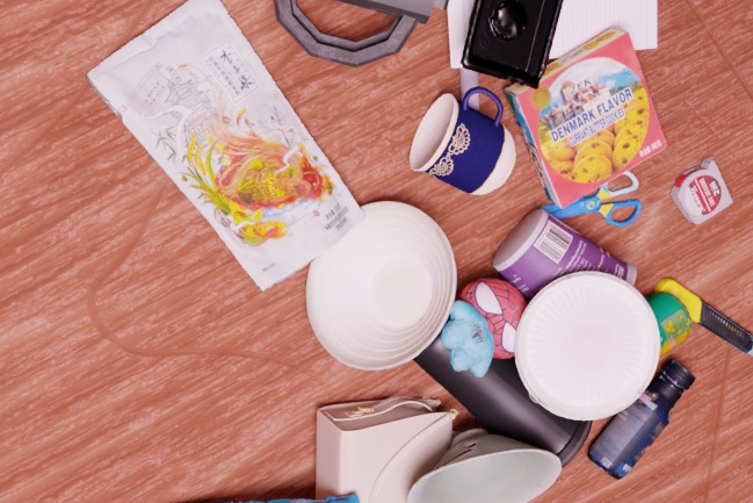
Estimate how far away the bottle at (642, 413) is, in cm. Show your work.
Edges: (684, 366), (600, 468)
Actual size parallel to the image plane ≈ 15.9 cm
Size in pixels = √((684 − 600)² + (468 − 366)²) = 132 px
Focal length ≈ 1060 px
Distance from the camera = focal length × actual size ÷ size in pixels = 1060 × 15.9 ÷ 132 = 127.7 cm
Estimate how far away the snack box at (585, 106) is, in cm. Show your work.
Edges: (562, 55), (617, 177)
Actual size parallel to the image plane ≈ 14.4 cm
Size in pixels = √((617 − 562)² + (177 − 55)²) = 134 px
Distance from the camera = focal length × actual size ÷ size in pixels = 1060 × 14.4 ÷ 134 = 113.9 cm
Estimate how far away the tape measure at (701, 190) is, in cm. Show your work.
Edges: (677, 206), (723, 178)
Actual size parallel to the image plane ≈ 6.3 cm
Size in pixels = √((723 − 677)² + (206 − 178)²) = 54 px
Distance from the camera = focal length × actual size ÷ size in pixels = 1060 × 6.3 ÷ 54 = 123.7 cm
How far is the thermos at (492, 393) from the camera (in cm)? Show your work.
Edges: (434, 339), (574, 456)
Actual size parallel to the image plane ≈ 20.5 cm
Size in pixels = √((574 − 434)² + (456 − 339)²) = 182 px
Distance from the camera = focal length × actual size ÷ size in pixels = 1060 × 20.5 ÷ 182 = 119.4 cm
